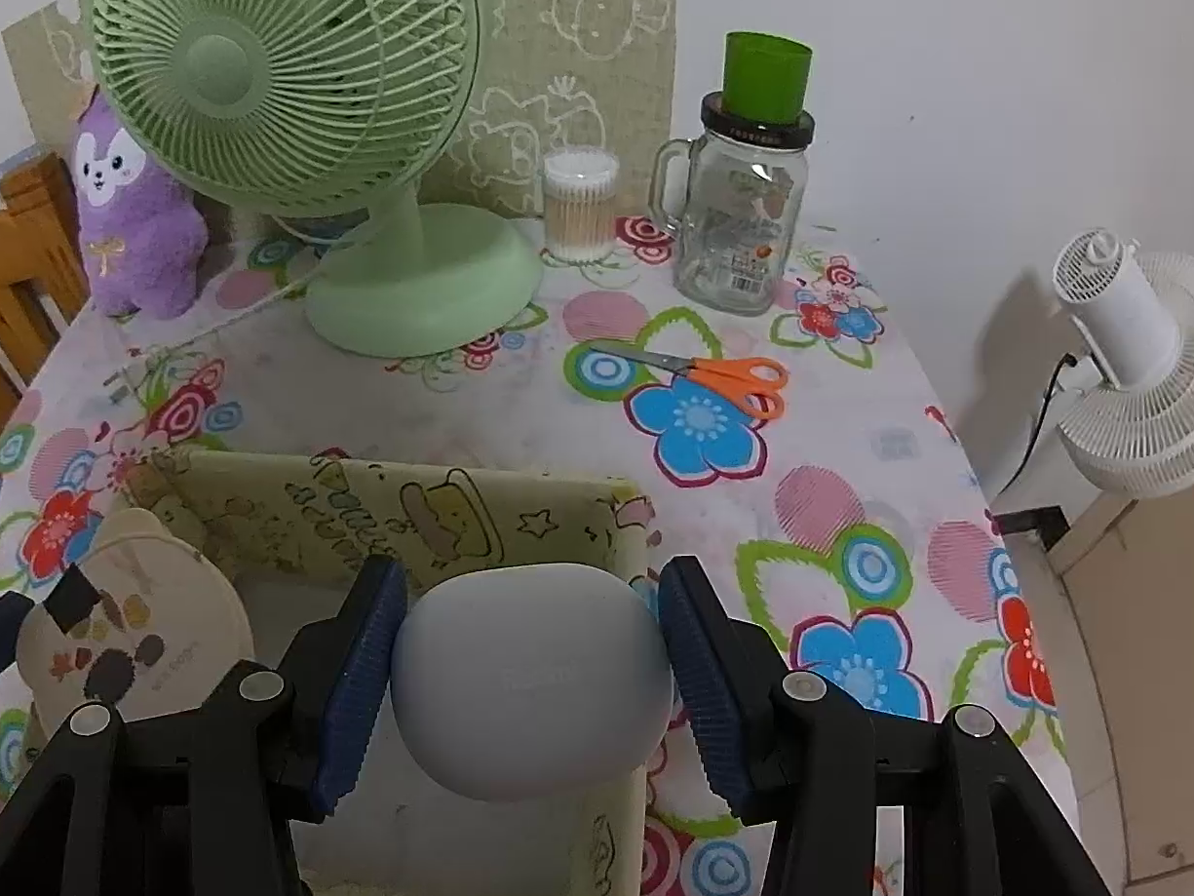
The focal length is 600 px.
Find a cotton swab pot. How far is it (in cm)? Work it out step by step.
Location: (582, 204)
Opposite edges: (543, 203), (613, 207)
Size in the image = √((613 - 543)² + (207 - 203)²) = 70 px
Actual size ≈ 5.1 cm
Depth = focal length · actual size / size in the image = 600 · 5.1 / 70 = 43.7 cm
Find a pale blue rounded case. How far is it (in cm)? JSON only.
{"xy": [533, 686], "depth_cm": 10.3}
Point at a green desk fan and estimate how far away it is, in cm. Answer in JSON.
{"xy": [304, 72], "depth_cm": 20.4}
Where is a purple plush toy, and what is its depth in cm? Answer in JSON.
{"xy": [134, 218], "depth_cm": 37.0}
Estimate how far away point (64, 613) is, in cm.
12.5
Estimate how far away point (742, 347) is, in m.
0.38
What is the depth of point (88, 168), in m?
0.35
